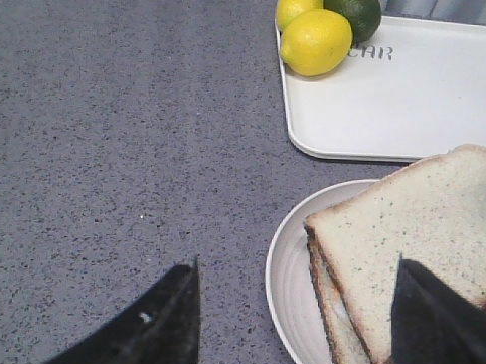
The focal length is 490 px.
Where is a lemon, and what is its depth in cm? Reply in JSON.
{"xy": [317, 39], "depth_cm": 49.2}
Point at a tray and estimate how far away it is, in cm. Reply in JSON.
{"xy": [429, 87], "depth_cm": 55.8}
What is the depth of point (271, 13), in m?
0.619
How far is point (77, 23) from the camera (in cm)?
53.8
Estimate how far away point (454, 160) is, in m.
0.329
